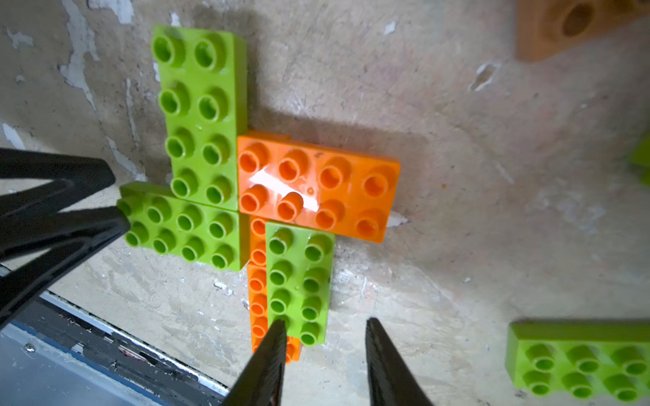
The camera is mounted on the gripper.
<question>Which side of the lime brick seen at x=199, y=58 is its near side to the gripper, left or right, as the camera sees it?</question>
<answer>Right.</answer>
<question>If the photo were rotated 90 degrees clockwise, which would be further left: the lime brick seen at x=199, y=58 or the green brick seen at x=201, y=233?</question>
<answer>The green brick.</answer>
